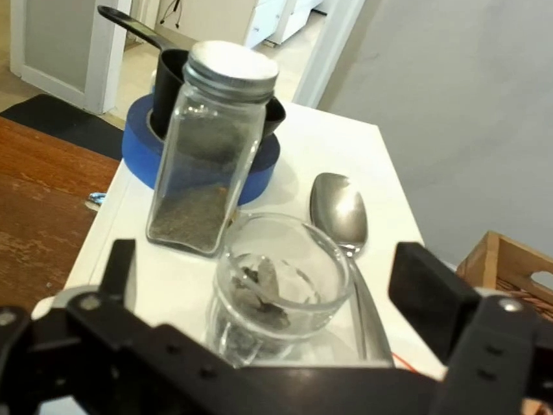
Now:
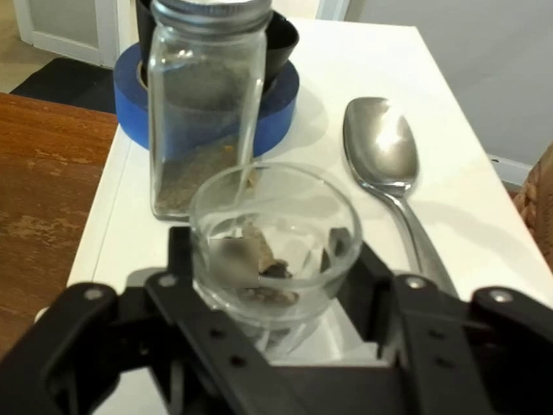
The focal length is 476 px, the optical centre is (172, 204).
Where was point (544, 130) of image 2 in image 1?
[479, 240]
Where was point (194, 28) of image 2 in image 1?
[214, 91]
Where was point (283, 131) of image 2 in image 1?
[261, 189]
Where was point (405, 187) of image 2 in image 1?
[355, 250]
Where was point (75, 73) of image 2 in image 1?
[57, 111]
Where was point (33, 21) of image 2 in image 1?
[25, 56]
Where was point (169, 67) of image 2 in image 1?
[188, 117]
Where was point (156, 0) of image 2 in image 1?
[188, 65]
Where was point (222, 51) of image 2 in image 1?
[232, 113]
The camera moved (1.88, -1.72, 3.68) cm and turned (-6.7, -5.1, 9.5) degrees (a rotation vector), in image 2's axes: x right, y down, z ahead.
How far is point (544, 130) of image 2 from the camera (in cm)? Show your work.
In image 1: (479, 240)
Lens distortion: small
Corrected for the turn = (479, 240) rotated by (6.7, 5.1, -9.5) degrees = (541, 127)
Disparity in x = 541 - 544 = -3 px, too small to triangulate
Estimated depth: about 173.2 cm
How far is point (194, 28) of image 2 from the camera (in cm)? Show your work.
In image 1: (214, 91)
Lens distortion: small
Corrected for the turn = (214, 91) rotated by (6.7, 5.1, -9.5) degrees = (234, 20)
Disparity in x = 234 - 194 = 40 px
Pixels from centre = 234 - 172 = 62 px
Depth = (focal length * move right - pixels from centre * move ahead) / disparity = (476 * 1.88 - 62 * 3.68) / 40 = (894.88 - 228.16) / 40 = 666.72 / 40 = 16.7 cm
